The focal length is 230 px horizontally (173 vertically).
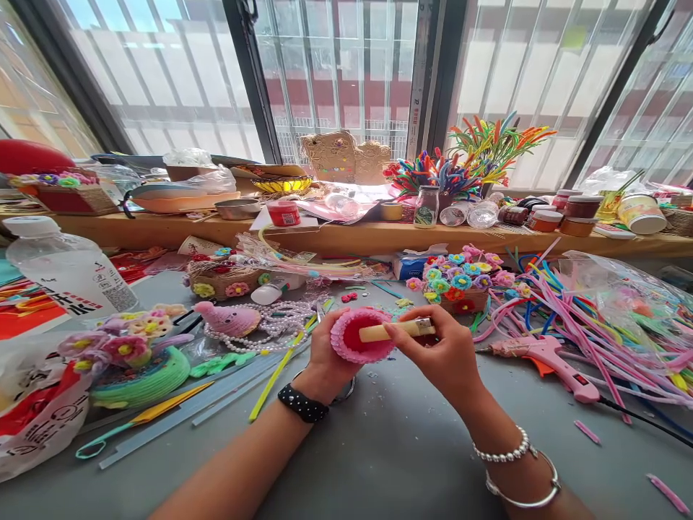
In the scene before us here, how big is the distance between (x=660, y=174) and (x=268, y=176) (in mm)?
1796

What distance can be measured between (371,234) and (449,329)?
0.380 meters

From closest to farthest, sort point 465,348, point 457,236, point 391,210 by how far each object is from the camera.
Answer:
point 465,348 < point 457,236 < point 391,210

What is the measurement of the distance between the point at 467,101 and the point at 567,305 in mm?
1029

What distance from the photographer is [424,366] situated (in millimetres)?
193

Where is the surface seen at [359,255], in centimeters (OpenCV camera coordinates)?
(4.0, -1.8, 64.0)

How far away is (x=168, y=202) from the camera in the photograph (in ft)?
2.141

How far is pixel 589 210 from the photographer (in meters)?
0.408

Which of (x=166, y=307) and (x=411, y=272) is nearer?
(x=166, y=307)

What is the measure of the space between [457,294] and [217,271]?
43.3 centimetres

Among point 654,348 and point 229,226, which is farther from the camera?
point 229,226

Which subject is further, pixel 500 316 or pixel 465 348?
pixel 500 316

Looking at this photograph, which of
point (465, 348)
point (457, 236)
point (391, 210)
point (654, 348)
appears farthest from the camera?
point (391, 210)

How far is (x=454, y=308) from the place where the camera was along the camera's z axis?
0.382 m

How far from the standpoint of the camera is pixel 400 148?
966mm

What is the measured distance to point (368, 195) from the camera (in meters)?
0.828

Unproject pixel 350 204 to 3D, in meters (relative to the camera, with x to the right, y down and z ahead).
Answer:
(0.017, -0.212, 0.660)

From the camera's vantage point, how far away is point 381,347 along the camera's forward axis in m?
0.254

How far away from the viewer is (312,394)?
24.1 cm

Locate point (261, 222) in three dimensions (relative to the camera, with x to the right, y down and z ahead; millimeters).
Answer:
(-174, -106, 537)

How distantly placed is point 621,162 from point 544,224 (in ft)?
3.161

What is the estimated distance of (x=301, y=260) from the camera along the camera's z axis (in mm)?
526

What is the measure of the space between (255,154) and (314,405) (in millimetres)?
1276
